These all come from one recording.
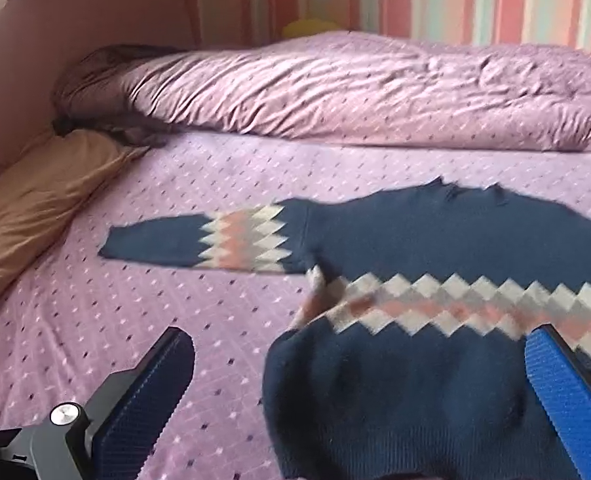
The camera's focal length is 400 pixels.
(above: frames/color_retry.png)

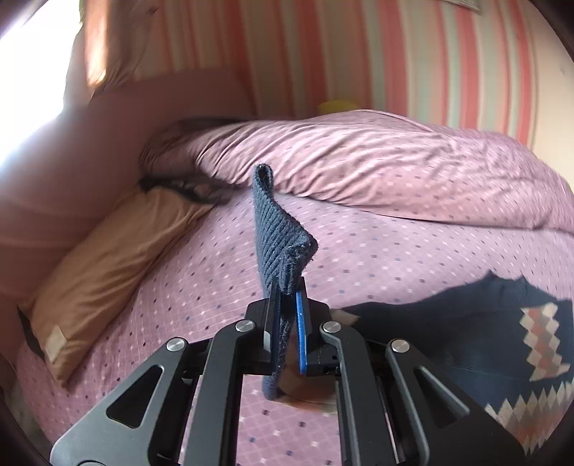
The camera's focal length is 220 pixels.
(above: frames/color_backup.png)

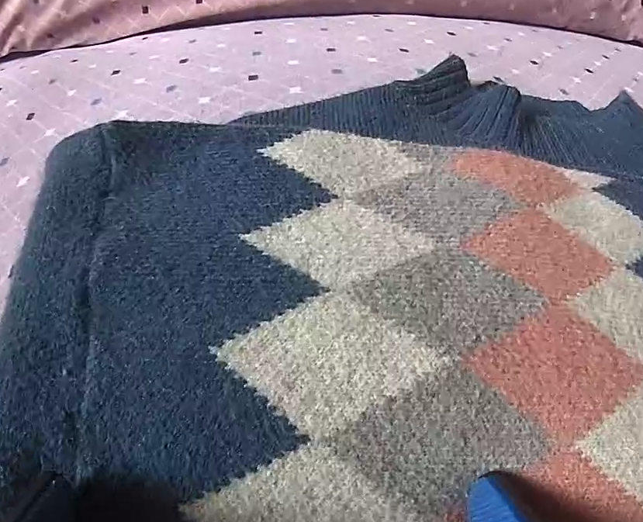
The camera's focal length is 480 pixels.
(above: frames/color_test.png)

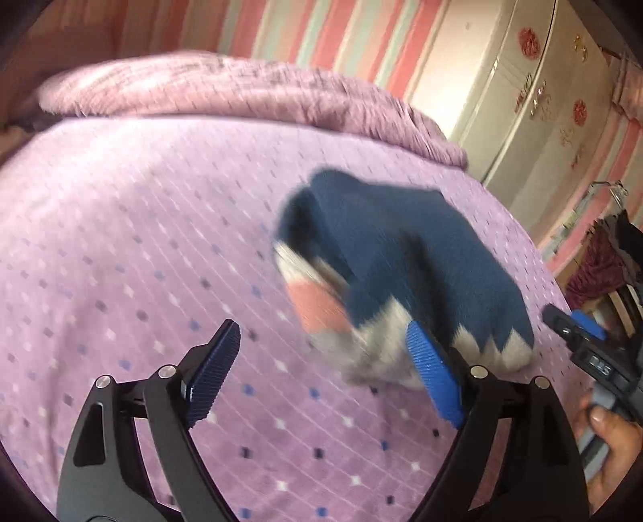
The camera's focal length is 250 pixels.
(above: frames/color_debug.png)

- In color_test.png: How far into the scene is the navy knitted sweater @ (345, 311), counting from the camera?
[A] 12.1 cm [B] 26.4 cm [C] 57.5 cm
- A
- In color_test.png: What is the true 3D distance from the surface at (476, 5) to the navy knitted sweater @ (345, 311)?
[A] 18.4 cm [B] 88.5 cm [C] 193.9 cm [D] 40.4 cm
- D
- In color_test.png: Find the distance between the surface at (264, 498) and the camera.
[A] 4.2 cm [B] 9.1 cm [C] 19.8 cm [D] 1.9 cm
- B
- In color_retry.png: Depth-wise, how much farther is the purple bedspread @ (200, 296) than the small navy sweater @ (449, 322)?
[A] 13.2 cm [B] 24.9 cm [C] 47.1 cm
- A
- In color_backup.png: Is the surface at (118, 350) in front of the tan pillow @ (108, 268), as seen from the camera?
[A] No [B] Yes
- B
